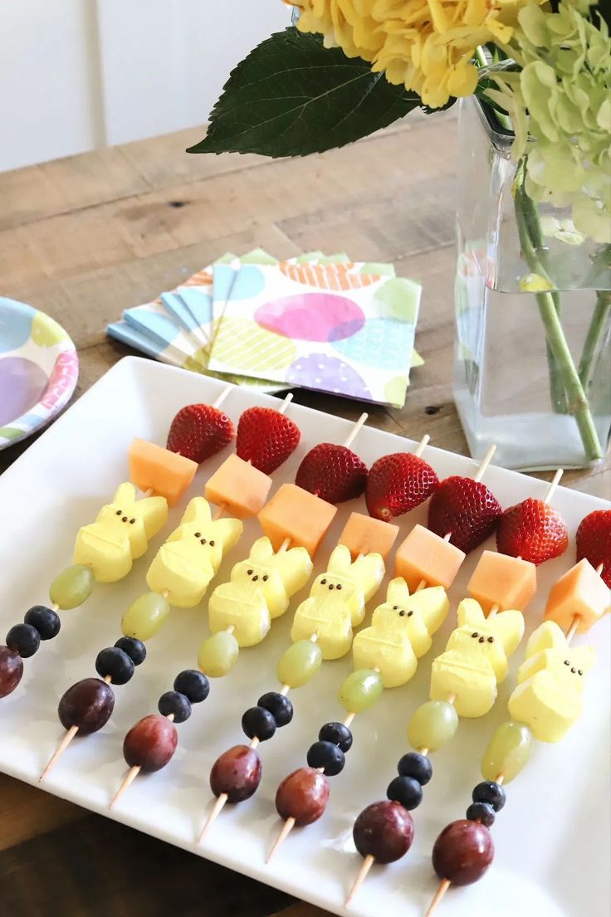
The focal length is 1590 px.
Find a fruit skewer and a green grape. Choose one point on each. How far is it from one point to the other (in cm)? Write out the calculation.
Fruit skewer: at (463, 667), depth ≈ 69.3 cm
Green grape: at (507, 752), depth ≈ 66.7 cm
Gap in the image plane ≈ 3.6 cm
Depth gap = 69.3 − 66.7 = 2.6 cm
Total distance = √(gap in the image plane² + depth gap²) = √(3.6² + 2.6²) = 4.4 cm
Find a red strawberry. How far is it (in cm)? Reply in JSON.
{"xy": [398, 485], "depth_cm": 77.4}
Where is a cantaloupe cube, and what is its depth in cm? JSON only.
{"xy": [296, 518], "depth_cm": 76.3}
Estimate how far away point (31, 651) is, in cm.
70.1
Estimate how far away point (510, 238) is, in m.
0.752
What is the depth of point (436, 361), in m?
0.914
